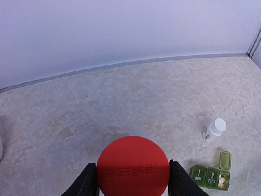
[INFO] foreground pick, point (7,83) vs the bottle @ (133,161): The bottle @ (133,161)
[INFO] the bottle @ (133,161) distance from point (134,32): 38.8cm
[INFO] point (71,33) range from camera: 35.1cm
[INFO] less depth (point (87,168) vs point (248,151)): Point (87,168)
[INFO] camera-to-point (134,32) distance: 39.6cm
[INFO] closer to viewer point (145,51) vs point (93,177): Point (93,177)
